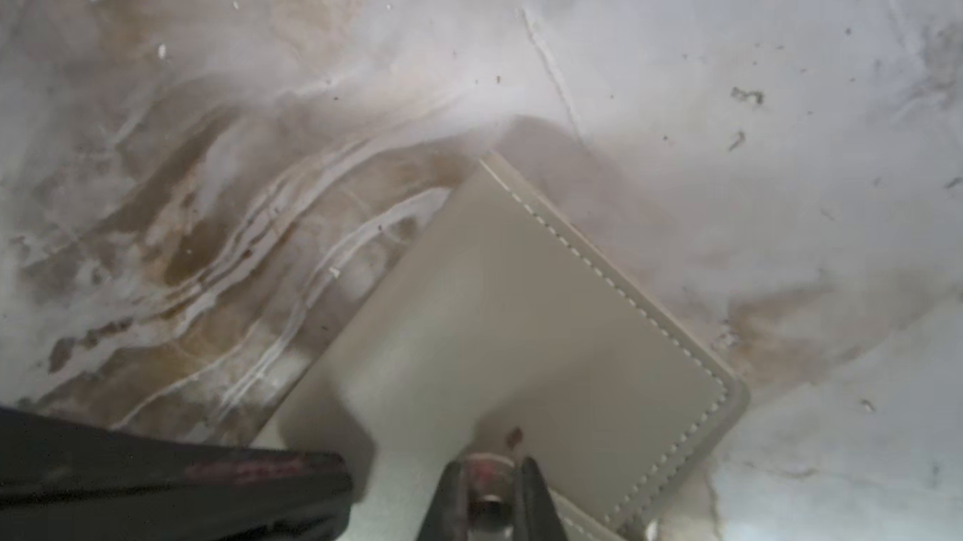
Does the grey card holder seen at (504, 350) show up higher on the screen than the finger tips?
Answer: Yes.
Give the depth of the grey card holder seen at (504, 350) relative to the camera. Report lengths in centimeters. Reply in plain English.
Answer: Approximately 10.1 cm.
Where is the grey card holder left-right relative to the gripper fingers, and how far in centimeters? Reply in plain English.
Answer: Something like 0.2 cm right.
